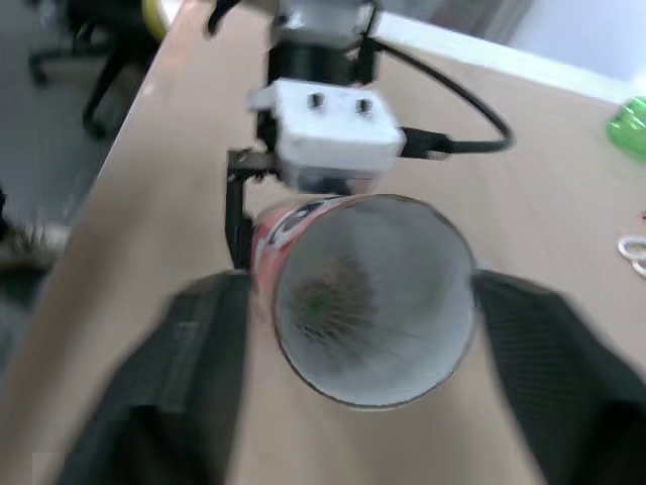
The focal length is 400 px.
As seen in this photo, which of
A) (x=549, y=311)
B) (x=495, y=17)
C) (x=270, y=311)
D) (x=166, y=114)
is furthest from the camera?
(x=495, y=17)

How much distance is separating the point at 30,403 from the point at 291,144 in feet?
0.597

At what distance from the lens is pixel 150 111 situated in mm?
348

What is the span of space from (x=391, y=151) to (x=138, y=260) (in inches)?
7.19

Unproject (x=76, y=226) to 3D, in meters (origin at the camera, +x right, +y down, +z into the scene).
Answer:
(-0.167, -0.014, 0.257)

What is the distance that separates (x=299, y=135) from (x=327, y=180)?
25mm

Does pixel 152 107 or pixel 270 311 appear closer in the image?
pixel 270 311

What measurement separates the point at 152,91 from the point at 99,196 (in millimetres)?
142

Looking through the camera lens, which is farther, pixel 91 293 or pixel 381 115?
pixel 91 293

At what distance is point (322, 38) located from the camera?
20.7 centimetres

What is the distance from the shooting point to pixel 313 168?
6.27 inches

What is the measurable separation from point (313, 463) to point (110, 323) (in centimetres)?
13.8

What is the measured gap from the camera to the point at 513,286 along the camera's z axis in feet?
0.283

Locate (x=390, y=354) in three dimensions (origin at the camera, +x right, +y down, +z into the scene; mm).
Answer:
(24, 42, 154)

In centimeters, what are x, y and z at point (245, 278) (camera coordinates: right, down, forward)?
(-2.1, 0.8, 10.0)

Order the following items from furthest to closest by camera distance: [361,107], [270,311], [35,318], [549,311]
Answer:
[35,318]
[361,107]
[270,311]
[549,311]

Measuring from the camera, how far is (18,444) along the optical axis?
18.2 centimetres

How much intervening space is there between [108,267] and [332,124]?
0.583 ft

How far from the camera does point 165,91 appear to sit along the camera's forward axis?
14.61 inches

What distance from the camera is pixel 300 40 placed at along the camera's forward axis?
207mm

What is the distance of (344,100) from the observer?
16.9 centimetres

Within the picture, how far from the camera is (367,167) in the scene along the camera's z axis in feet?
0.533

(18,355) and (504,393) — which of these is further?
(18,355)
